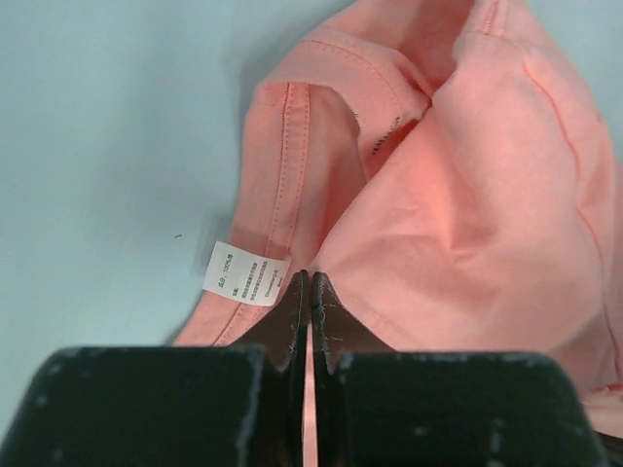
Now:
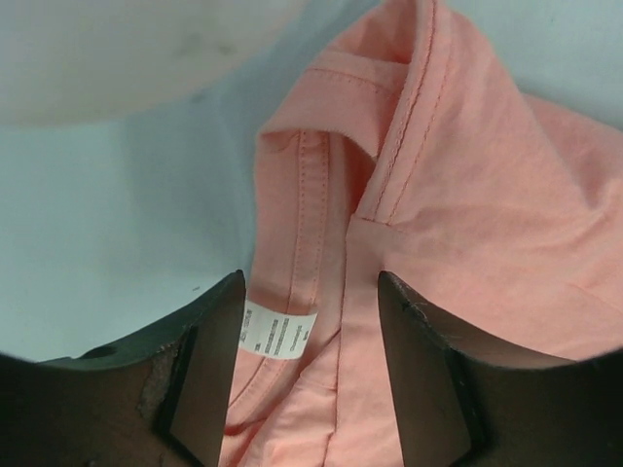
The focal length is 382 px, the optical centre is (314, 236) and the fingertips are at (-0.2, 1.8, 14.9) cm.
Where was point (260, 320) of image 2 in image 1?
[239, 264]
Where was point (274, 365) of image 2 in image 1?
[247, 314]
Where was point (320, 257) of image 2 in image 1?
[297, 204]
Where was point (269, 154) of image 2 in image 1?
[260, 107]
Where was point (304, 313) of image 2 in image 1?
[280, 258]
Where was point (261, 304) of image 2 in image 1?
[241, 247]
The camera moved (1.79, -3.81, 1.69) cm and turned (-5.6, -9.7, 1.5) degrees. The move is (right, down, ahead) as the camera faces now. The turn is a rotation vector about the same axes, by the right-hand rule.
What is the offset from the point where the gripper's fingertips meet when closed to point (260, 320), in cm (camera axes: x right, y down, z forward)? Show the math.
Match in image 1: (239, 264)
Lens distortion: small
Corrected for the turn = (239, 264) rotated by (5.6, 9.7, -1.5) degrees = (305, 227)
Shift in y = 227 - 320 = -93 px
Pixels from centre = 227 - 236 = -9 px
Depth = (focal length · move down - pixels from centre · move ahead) / shift = (382 · (-3.81) - (-9) · 1.69) / (-93) = (-1455.42 - (-15.21)) / (-93) = -1440.21 / (-93) = 15.5 cm
Right of the camera = (x - centre x) · depth / focal length = (260 - 314) · 15.5 / 382 = -2.2 cm
Down from the camera = (y - centre y) · depth / focal length = (320 - 236) · 15.5 / 382 = 3.4 cm
From the fingertips = (right, down, depth) - fingertips = (-2.2, 3.4, 15.5) - (-0.2, 1.8, 14.9) = (-2.0, 1.6, 0.6) cm
Is that point where the fingertips would close? maybe
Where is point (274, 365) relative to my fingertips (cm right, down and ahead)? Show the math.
Match in image 1: (247, 314)
Lens distortion: small
Corrected for the turn = (247, 314) rotated by (5.6, 9.7, -1.5) degrees = (314, 276)
Shift in y = 276 - 365 = -89 px
Pixels from centre = 276 - 236 = 40 px
Depth = (focal length · move down - pixels from centre · move ahead) / shift = (382 · (-3.81) - 40 · 1.69) / (-89) = (-1455.42 - 67.6) / (-89) = -1523.02 / (-89) = 17.1 cm
Right of the camera = (x - centre x) · depth / focal length = (274 - 314) · 17.1 / 382 = -1.8 cm
Down from the camera = (y - centre y) · depth / focal length = (365 - 236) · 17.1 / 382 = 5.8 cm
From the fingertips = (right, down, depth) - fingertips = (-1.8, 5.8, 17.1) - (-0.2, 1.8, 14.9) = (-1.6, 4.0, 2.2) cm
Is that point where the fingertips would close? no
